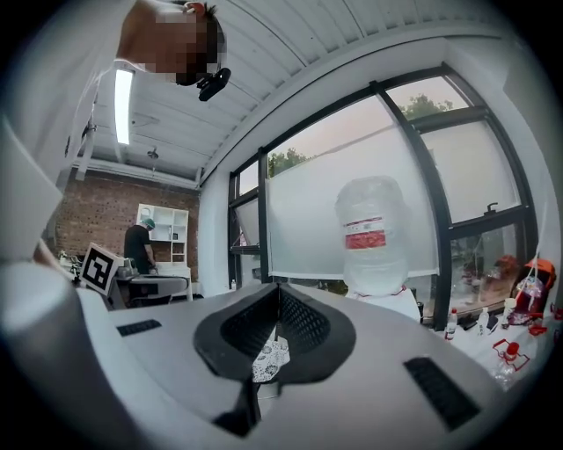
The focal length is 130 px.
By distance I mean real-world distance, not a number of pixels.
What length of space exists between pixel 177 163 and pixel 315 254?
10.371ft

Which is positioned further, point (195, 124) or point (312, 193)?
point (195, 124)

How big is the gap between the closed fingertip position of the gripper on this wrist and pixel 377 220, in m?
0.442

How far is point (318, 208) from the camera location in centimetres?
125.5

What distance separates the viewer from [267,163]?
1.882 m

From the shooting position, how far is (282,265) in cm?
149.6

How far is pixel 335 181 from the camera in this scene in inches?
45.57

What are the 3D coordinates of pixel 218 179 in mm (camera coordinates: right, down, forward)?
(-1169, -769, 2292)

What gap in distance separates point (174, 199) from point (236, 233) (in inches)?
69.29

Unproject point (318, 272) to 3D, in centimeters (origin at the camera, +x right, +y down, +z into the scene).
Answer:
(35.7, 48.8, 119.4)

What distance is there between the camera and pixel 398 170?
2.585 ft

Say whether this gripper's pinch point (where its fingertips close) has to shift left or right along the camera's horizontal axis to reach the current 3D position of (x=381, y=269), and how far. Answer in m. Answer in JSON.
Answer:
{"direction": "right", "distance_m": 0.343}

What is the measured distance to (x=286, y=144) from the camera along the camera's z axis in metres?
1.679

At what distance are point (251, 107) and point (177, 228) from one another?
2.593 m

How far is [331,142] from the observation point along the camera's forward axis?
4.010 ft

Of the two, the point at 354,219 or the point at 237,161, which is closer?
the point at 354,219

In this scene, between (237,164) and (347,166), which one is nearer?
(347,166)

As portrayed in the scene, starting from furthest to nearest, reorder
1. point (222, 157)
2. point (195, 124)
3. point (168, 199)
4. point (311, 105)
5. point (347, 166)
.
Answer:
1. point (168, 199)
2. point (222, 157)
3. point (195, 124)
4. point (311, 105)
5. point (347, 166)

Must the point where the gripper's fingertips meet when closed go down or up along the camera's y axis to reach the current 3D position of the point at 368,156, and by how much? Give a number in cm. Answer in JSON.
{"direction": "up", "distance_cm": 61.2}

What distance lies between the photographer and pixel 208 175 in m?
2.583

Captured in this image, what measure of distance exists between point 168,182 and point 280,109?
266.2cm

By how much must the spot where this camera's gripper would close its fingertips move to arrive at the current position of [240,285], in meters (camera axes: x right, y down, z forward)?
(-0.714, 1.090, 2.062)

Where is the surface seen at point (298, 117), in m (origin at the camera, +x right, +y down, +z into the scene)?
(0.214, -1.277, 1.389)

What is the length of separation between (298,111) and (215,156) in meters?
1.733

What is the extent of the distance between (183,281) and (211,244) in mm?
2196

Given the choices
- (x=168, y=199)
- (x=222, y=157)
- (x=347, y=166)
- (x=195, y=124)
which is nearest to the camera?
(x=347, y=166)

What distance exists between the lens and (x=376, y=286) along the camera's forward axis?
0.371 m
